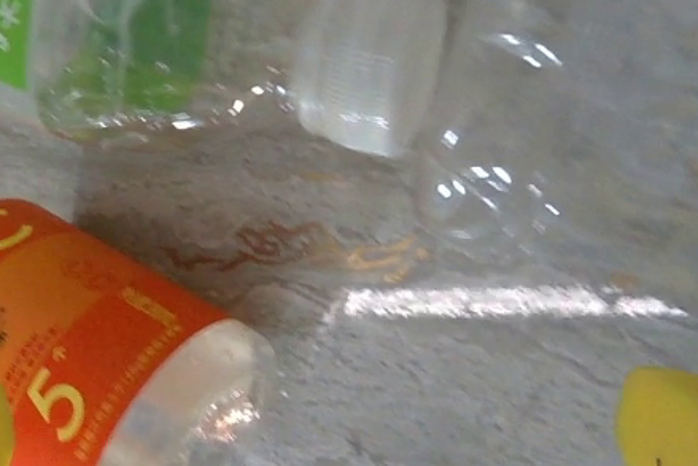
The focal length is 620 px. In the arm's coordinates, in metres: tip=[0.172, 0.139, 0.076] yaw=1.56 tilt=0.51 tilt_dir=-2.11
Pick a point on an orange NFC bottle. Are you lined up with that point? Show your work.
Orange NFC bottle: pixel (51, 358)
Spot straight below the gripper: (428, 265)
Offset right in the picture ≈ -0.066 m
Offset up in the picture ≈ -0.011 m
Picture right, in the arm's axes = (cos(yaw), sin(yaw)) = (cos(1.56), sin(1.56)) = (0.011, 1.000)
Picture up, in the arm's axes = (-sin(yaw), cos(yaw)) = (-1.000, 0.011)
Move = offset right × picture right + offset up × picture up = -0.066 × (0.011, 1.000) + (-0.011) × (-1.000, 0.011) = (0.010, -0.066) m
New position = tip + move = (0.172, 0.139) + (0.010, -0.066) = (0.182, 0.073) m
Length of the move = √(0.010² + (-0.066)²) = 0.067 m
Lined up (within 0.02 m)? 0.067 ≥ 0.02, so no
